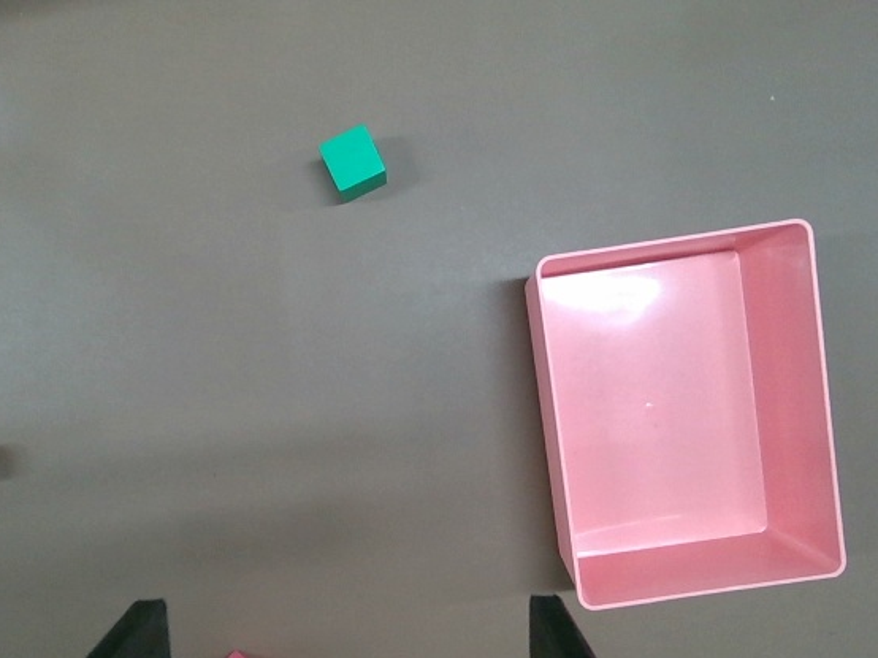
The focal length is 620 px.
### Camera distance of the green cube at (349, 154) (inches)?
Approximately 22.7 in.

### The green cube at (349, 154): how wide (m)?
Approximately 0.049 m.

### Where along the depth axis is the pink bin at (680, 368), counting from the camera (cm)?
Approximately 63.2 cm.

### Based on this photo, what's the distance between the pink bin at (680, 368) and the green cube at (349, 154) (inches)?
Approximately 15.6 in.

